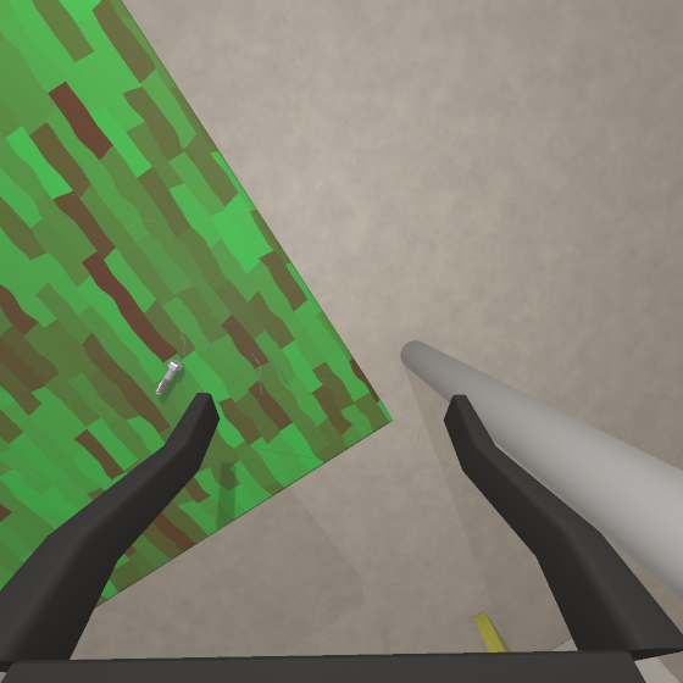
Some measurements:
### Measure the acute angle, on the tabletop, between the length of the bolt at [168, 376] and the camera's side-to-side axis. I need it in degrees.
57 degrees

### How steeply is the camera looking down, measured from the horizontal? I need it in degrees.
79 degrees

